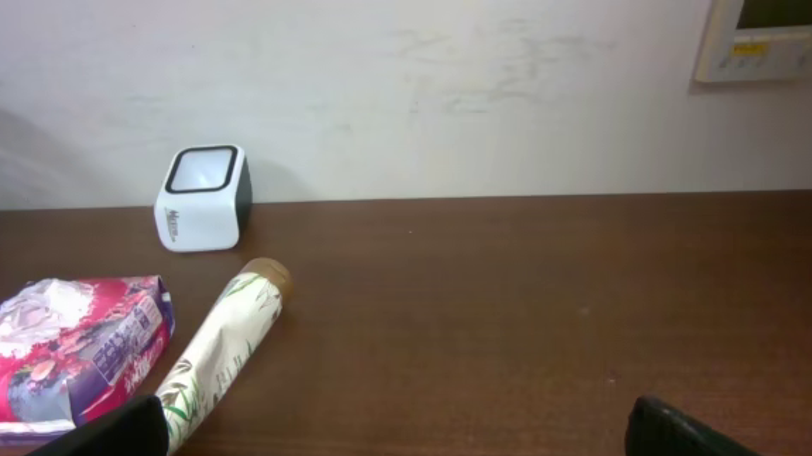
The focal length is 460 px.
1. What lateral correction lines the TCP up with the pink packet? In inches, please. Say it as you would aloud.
eight inches left
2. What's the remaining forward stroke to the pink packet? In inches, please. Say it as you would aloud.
six inches
